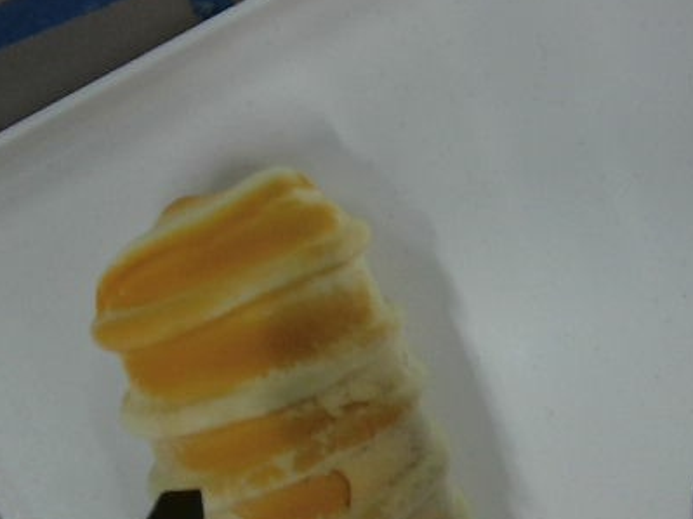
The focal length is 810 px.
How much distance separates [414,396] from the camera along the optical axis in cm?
18.4

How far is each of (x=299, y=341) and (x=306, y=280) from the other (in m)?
0.013

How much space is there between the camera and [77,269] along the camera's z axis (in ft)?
0.681

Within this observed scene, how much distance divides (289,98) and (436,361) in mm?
77

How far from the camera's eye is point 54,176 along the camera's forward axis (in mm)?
202

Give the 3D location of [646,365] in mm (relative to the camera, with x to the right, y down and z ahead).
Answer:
(78, 28, 210)

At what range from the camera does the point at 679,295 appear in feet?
0.674

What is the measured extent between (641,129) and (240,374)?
0.114 m

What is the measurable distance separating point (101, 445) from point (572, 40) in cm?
15.8

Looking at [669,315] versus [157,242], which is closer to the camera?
[157,242]

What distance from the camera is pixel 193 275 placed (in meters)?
0.171

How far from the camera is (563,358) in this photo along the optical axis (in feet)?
0.688

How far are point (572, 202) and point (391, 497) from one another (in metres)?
0.084

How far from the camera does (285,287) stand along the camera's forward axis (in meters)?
0.171

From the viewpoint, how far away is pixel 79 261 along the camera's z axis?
0.207 meters

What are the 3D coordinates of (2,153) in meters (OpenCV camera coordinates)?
(-0.081, -0.025, 0.192)

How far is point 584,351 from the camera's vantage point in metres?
0.209

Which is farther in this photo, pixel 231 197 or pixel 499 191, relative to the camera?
pixel 499 191

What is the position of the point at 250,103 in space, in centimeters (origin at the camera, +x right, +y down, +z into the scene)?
(-2.3, -3.8, 19.7)

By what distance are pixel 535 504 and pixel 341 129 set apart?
0.112 meters
